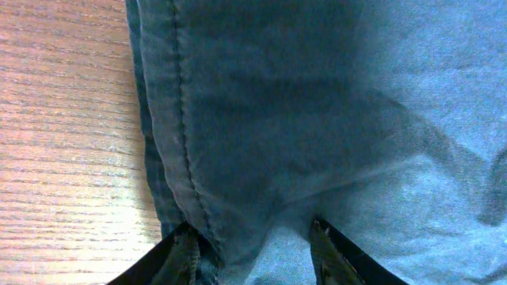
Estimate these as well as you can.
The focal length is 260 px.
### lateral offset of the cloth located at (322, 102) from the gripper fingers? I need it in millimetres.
Right: 25 millimetres.

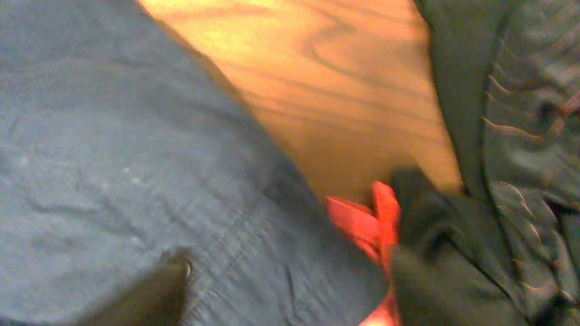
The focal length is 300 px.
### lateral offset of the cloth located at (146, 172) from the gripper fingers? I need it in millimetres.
Left: 97 millimetres.

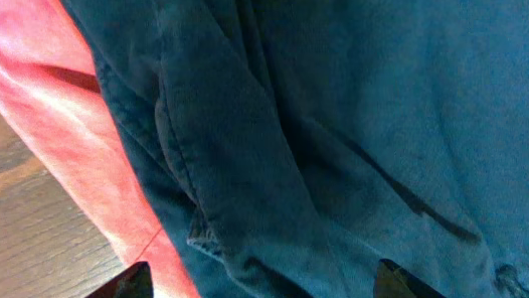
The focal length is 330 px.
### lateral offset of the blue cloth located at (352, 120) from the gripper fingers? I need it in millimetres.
Right: 39 millimetres.

